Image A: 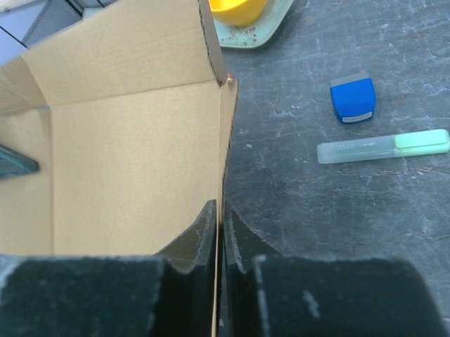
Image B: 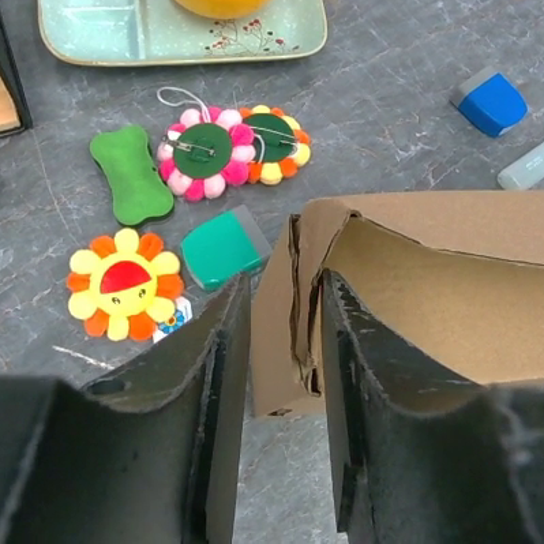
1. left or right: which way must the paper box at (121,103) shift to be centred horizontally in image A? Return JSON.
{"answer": "right"}
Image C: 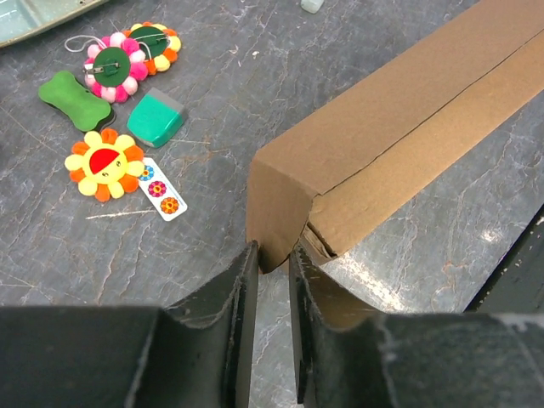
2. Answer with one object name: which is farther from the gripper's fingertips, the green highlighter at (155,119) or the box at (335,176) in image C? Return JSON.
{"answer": "green highlighter"}
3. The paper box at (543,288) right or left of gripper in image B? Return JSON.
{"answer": "right"}
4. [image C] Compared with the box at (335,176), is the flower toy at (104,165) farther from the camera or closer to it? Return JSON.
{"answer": "farther"}
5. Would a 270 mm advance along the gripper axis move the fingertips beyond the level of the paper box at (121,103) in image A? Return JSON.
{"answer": true}
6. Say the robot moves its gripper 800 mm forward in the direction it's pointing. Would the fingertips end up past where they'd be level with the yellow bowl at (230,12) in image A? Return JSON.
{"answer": true}
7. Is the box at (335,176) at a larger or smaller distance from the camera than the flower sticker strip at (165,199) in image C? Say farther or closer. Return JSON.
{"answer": "closer"}
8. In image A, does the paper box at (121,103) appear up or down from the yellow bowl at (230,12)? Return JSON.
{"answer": "down"}
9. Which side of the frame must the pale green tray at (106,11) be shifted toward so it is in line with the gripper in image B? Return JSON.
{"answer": "right"}
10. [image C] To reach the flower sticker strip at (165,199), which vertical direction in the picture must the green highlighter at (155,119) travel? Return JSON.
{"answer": "down"}
